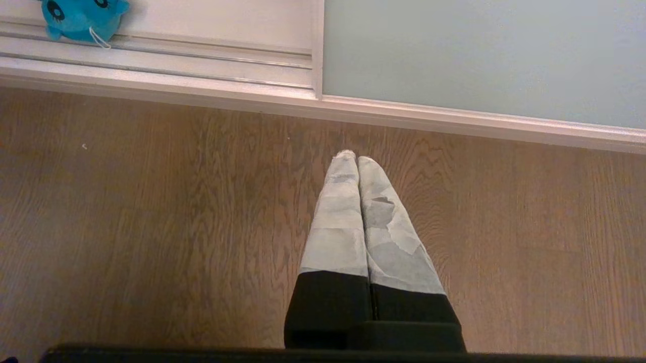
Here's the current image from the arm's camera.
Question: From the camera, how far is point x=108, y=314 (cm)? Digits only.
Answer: 60

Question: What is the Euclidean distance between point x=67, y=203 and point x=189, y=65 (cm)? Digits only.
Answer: 37

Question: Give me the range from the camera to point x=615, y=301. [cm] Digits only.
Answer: 67

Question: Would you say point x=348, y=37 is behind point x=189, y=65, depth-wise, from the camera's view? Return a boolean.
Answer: false

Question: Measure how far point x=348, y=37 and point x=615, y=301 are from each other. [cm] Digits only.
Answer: 77

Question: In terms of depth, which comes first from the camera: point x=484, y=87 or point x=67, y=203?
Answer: point x=484, y=87

